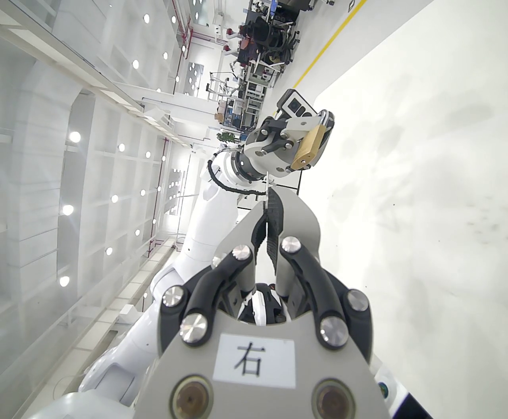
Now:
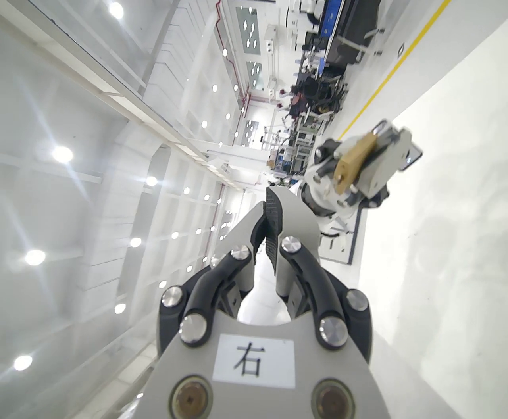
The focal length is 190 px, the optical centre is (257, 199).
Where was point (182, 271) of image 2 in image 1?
[130, 235]
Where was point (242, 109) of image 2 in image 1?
[182, 48]
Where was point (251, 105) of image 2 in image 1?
[194, 43]
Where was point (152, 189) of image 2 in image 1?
[76, 146]
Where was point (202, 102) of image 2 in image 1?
[131, 35]
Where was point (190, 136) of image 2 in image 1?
[118, 79]
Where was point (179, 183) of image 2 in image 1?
[111, 139]
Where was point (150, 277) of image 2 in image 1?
[93, 246]
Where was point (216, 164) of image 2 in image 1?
[156, 115]
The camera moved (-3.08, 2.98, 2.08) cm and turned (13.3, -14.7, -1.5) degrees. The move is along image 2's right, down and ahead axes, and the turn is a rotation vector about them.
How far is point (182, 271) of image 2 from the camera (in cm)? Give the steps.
In image 1: (130, 235)
Lens distortion: too large to triangulate
Estimated depth ≈ 526.0 cm
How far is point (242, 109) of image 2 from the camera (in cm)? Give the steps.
In image 1: (182, 48)
Lens distortion: too large to triangulate
Estimated depth ≈ 662.3 cm
